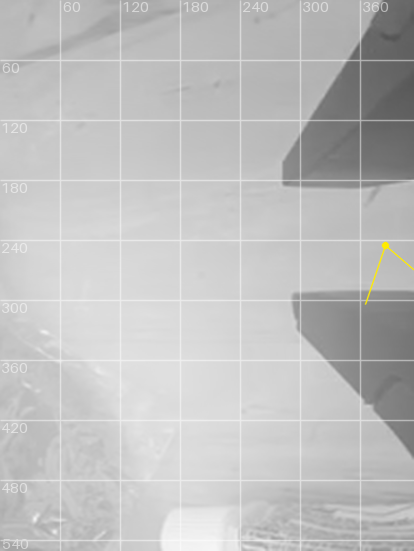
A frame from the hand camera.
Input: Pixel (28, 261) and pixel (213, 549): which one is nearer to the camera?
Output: pixel (213, 549)
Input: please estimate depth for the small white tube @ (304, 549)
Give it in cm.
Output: roughly 15cm
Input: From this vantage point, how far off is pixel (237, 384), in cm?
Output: roughly 18cm
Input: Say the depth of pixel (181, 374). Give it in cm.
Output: roughly 20cm
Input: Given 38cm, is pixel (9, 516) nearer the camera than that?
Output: yes
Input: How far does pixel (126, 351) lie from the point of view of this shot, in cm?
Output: roughly 21cm
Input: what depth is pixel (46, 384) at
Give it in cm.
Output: roughly 22cm
